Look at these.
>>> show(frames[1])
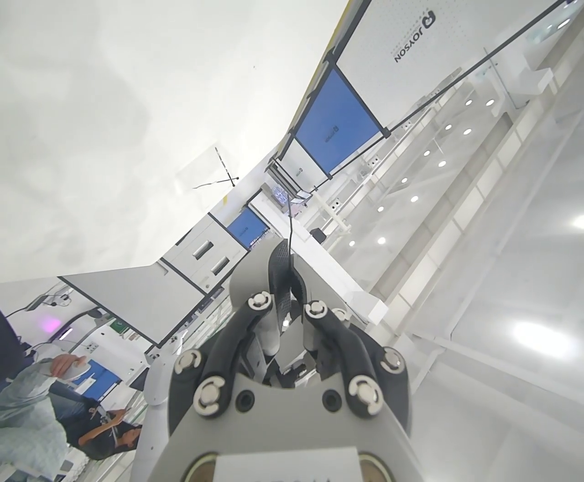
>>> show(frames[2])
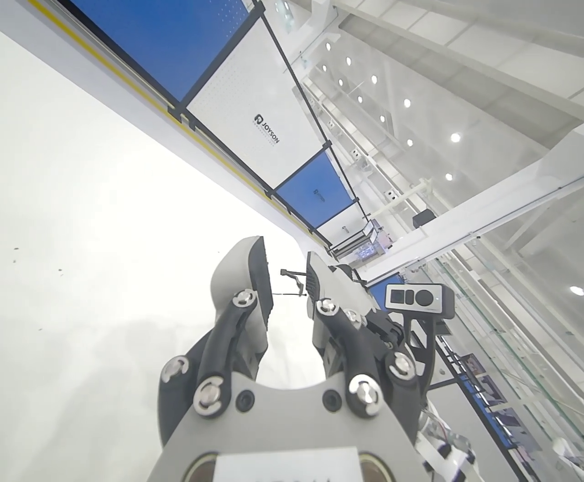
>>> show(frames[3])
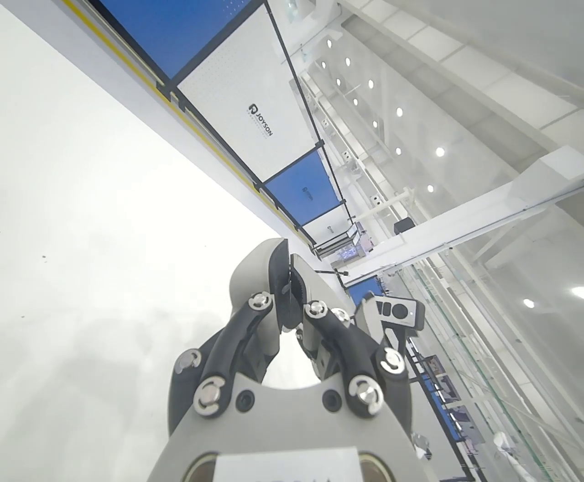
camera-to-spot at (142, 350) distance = 20.0 centimeters.
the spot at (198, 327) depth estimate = 27.1 centimeters.
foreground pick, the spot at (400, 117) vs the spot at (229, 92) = The spot at (229, 92).
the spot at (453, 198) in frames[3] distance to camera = 354.0 centimeters.
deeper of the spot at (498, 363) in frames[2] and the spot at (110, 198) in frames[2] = The spot at (498, 363) in frames[2].
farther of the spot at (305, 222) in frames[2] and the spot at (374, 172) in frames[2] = The spot at (374, 172) in frames[2].
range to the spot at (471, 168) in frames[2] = 324.8 centimeters.
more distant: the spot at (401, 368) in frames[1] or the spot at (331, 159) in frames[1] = The spot at (331, 159) in frames[1].
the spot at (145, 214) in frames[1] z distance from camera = 34.1 centimeters.
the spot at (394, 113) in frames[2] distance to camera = 419.9 centimeters.
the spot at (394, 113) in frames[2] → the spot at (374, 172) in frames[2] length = 118.1 centimeters.
